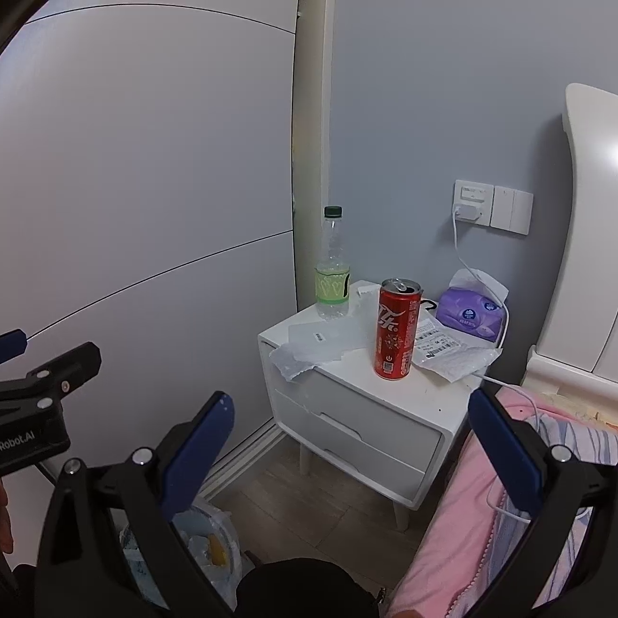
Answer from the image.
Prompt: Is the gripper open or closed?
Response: It is open.

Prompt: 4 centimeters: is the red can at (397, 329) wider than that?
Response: Yes

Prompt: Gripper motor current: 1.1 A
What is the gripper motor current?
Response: 1.1 A

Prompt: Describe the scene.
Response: A white nightstand stands in the corner of a bedroom, holding a red can, a clear bottle with a green label, a purple tissue pack and some loose packaging. A bed with pink and striped bedding is on the right, and a bin with a plastic liner is on the floor at the lower left. A white charger with a cable is plugged into the grey wall.

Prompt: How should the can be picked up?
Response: Grip it gently around the middle and keep it upright, since it looks opened and could spill.

